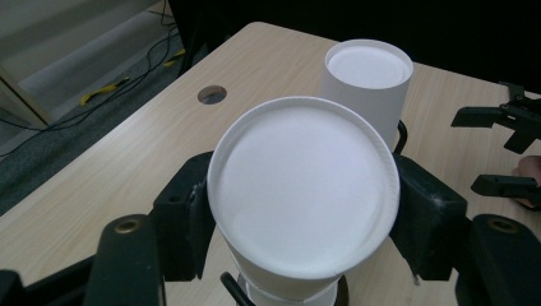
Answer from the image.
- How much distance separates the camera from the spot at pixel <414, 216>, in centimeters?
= 7.5
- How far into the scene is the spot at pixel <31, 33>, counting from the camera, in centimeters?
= 115.7
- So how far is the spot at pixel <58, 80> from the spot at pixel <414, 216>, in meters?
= 1.839
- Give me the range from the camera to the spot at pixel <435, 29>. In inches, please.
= 28.4
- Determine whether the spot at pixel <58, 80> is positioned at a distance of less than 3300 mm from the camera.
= yes
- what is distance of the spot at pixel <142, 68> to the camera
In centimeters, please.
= 164.8
